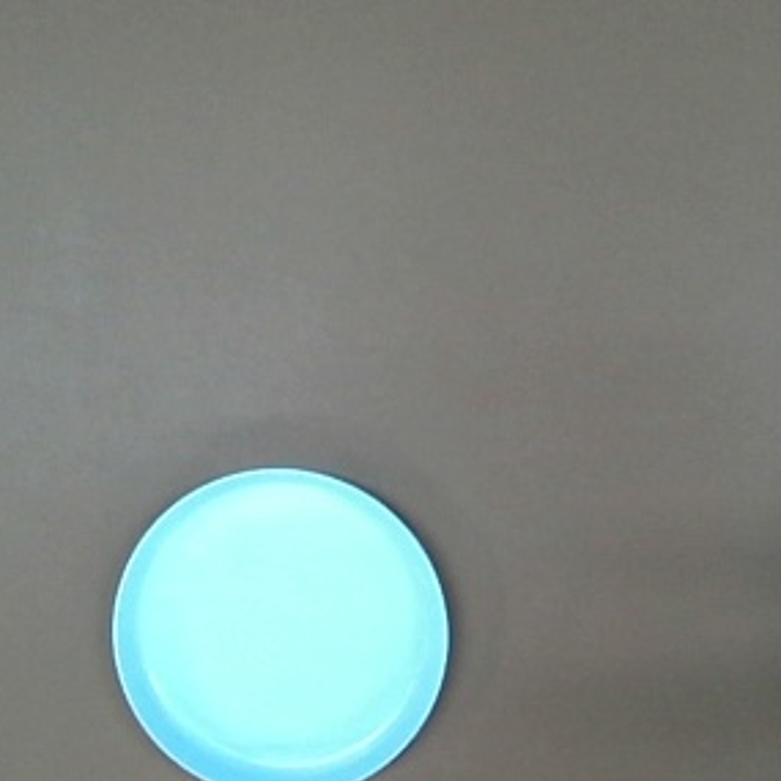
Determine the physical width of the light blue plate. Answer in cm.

18.7 centimeters

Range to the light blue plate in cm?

60.5 centimeters

